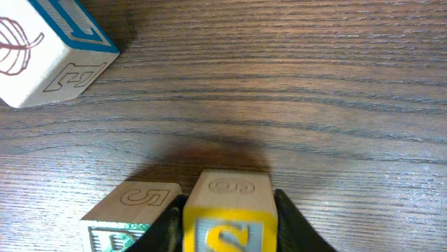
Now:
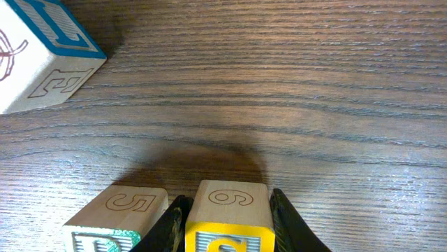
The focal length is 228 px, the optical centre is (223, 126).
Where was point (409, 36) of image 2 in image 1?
[433, 27]
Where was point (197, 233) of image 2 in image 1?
moved
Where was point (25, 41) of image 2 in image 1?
[41, 34]
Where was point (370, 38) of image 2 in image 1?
[390, 30]
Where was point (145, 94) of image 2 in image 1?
[158, 88]
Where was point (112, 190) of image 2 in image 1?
[126, 186]
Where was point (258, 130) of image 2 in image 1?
[272, 126]
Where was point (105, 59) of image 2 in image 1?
[118, 53]
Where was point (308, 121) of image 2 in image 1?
[324, 116]
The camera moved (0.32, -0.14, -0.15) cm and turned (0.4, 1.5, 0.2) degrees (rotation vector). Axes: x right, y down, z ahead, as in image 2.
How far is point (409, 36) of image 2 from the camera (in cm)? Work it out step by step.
Same point in image 1: (433, 27)
Lens distortion: small
Corrected for the turn = (433, 27) rotated by (-0.4, -1.5, -0.2) degrees = (421, 30)
Disparity in x = 421 - 409 = 12 px
Pixels from centre = 421 - 223 = 198 px
Depth = (focal length × move right - pixels from centre × move ahead) / disparity = (228 × 0.32 - 198 × (-0.15)) / 12 = (72.96 - (-29.7)) / 12 = 102.66 / 12 = 8.6 cm
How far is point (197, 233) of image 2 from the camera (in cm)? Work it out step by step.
Same point in image 1: it moved, so can't triangulate
Depth by eye ≈ 7.4 cm
